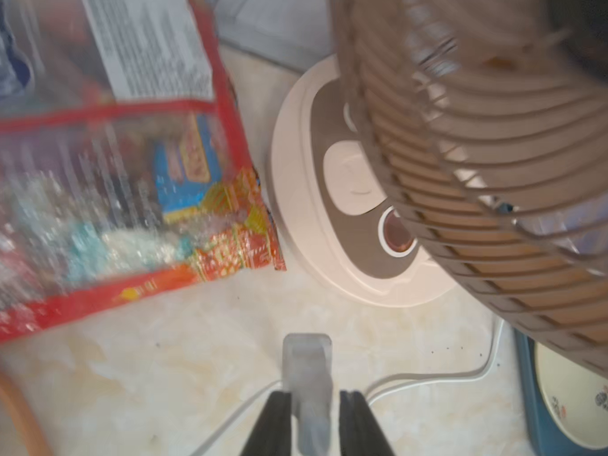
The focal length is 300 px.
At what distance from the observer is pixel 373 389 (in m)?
0.244

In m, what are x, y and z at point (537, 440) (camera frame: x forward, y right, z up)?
(0.282, 0.213, -0.181)

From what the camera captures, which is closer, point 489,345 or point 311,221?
point 311,221

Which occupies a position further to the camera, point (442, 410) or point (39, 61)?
point (442, 410)

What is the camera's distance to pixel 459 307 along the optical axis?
0.925 feet

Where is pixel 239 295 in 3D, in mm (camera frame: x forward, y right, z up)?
(220, -47, -46)

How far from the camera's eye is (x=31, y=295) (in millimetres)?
164

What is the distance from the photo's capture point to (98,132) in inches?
7.05

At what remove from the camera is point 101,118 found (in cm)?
17.9

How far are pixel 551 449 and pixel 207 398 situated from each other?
32.4cm

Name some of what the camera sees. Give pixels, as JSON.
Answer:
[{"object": "white plug", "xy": [306, 358]}]

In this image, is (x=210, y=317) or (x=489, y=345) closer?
(x=210, y=317)

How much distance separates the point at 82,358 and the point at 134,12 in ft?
0.694

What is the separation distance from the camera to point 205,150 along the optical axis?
0.653 feet

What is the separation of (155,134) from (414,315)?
0.792 feet

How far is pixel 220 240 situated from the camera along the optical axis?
0.194m

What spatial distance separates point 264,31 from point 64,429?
31.1 cm

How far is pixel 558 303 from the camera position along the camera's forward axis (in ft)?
0.412
